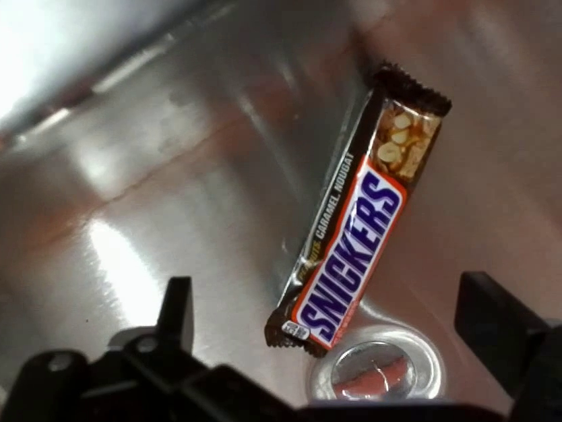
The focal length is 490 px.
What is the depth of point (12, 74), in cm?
9.8
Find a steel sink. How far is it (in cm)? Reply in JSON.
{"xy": [201, 222], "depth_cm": 22.6}
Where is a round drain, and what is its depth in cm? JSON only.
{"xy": [430, 377], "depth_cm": 25.2}
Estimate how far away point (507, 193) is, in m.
0.22
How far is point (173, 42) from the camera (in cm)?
20.1
